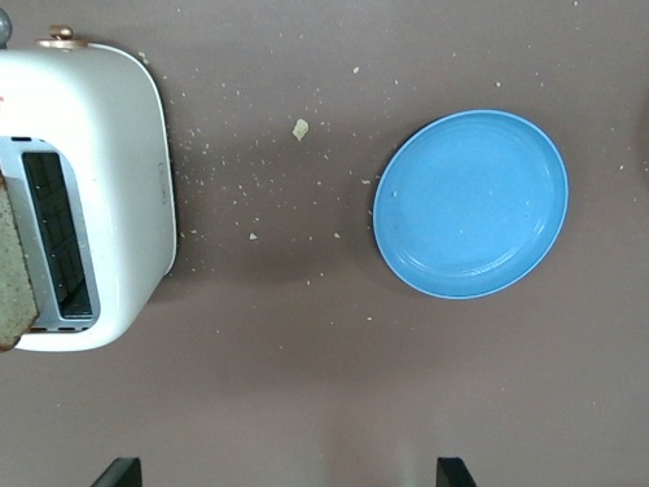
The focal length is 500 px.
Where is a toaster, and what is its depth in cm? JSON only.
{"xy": [64, 110], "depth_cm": 32.3}
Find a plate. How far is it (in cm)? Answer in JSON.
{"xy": [472, 196], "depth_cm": 51.7}
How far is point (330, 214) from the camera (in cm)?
52.5
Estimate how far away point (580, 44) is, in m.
0.462
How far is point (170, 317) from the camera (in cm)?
57.1
